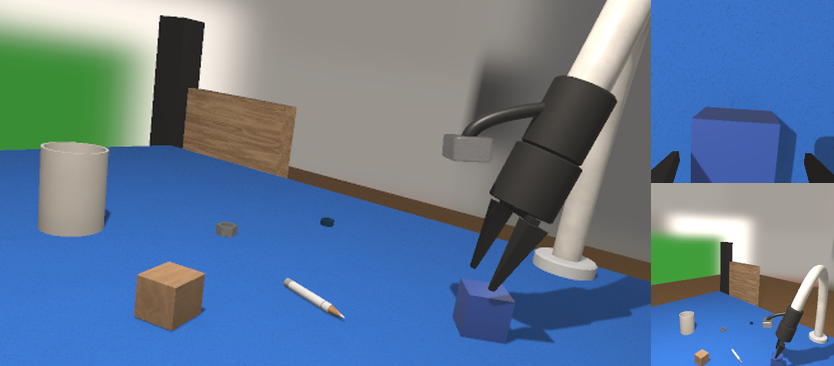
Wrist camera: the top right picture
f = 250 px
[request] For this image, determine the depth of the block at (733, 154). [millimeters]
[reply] About 129 millimeters from the camera.
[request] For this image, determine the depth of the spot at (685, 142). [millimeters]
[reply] About 175 millimeters from the camera.
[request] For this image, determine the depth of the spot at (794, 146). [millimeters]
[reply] About 174 millimeters from the camera.
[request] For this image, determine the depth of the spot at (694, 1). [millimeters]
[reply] About 168 millimeters from the camera.
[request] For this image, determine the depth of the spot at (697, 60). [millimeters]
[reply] About 171 millimeters from the camera.
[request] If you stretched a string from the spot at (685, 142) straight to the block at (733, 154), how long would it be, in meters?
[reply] Estimated: 0.059 meters.
